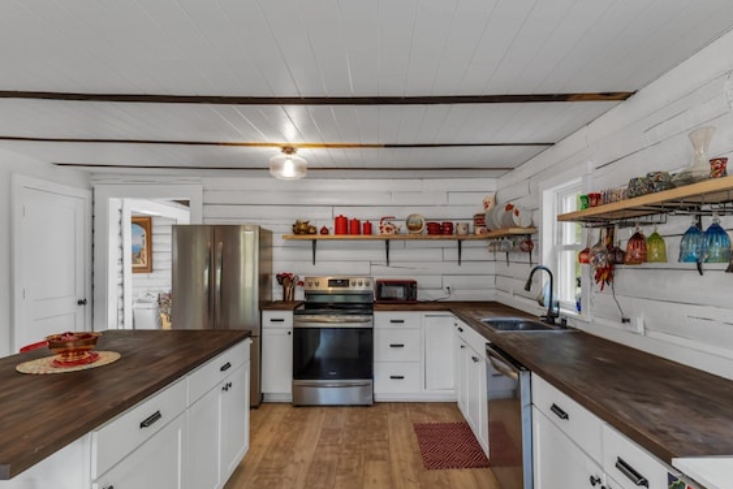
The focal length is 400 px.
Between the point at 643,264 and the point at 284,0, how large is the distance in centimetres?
200

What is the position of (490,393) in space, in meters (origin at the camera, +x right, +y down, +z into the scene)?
(0.76, 0.91, 2.38)

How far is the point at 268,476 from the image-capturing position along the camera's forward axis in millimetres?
2541

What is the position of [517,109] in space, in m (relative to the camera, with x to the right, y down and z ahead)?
(0.91, -0.81, 2.36)

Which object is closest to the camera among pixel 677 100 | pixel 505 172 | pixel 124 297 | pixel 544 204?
pixel 677 100

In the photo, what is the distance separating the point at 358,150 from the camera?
10.7 ft

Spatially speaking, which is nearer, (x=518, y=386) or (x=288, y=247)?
(x=518, y=386)

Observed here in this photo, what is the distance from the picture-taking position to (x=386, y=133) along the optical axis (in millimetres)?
2817

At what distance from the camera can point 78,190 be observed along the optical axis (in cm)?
420

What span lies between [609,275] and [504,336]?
677 millimetres

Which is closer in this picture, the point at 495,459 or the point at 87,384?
the point at 87,384

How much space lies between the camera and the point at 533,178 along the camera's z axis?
341 cm

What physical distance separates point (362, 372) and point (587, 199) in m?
2.42

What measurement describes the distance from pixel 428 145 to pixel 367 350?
75.9 inches

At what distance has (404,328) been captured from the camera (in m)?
3.77

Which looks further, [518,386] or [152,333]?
[152,333]

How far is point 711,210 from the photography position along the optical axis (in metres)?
1.51

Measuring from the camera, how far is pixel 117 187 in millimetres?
4373

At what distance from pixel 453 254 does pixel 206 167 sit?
2.71 m

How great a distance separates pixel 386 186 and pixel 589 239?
93.4 inches

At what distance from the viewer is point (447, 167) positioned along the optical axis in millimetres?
3835

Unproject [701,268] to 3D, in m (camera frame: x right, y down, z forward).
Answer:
(1.38, 0.10, 1.59)

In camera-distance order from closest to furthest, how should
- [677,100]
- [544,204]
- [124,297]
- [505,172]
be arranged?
[677,100], [544,204], [505,172], [124,297]
